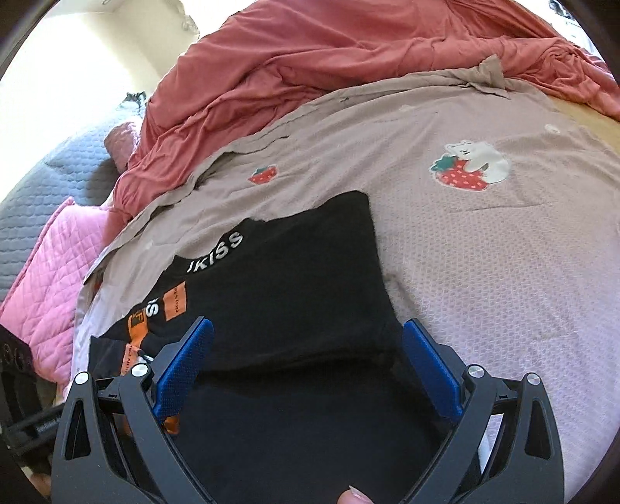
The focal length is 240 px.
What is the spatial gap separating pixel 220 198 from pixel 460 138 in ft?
1.274

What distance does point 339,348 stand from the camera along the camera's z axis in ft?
0.500

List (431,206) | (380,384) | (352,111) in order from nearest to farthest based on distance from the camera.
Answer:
(380,384) < (431,206) < (352,111)

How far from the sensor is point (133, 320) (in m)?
0.263

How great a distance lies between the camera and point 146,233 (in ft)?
1.585

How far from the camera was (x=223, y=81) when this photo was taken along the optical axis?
429 millimetres

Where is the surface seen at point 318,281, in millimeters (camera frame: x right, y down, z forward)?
(9, 22, 201)

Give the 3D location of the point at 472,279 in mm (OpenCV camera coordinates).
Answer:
(122, 18, 145)

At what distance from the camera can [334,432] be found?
121 mm

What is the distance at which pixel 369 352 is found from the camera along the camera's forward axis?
14.4 centimetres

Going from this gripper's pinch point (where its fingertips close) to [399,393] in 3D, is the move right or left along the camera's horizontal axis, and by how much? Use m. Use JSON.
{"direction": "right", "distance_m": 0.056}

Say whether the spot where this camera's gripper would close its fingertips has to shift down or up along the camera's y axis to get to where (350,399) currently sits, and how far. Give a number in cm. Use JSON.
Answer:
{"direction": "down", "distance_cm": 5.7}

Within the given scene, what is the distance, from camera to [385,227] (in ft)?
0.709

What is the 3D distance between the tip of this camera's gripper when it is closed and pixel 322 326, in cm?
4.9

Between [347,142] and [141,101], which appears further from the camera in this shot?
[141,101]

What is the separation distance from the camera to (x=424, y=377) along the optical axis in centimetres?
8.3

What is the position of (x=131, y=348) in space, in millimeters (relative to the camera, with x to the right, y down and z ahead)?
(-222, 117, 221)

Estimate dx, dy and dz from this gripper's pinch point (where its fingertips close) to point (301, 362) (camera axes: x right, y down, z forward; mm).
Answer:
(-6, 41, 30)

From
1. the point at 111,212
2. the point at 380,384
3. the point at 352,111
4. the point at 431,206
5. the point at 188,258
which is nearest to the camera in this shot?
the point at 380,384

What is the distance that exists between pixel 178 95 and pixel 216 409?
0.670 metres

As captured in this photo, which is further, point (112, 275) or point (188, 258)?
point (112, 275)

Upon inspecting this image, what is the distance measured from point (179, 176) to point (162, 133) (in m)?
0.193

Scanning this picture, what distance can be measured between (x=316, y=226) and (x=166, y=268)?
24.5cm

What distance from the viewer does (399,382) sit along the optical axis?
0.126 metres

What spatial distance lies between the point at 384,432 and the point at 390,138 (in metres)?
0.338

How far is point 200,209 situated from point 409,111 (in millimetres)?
412

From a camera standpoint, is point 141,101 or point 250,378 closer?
point 250,378
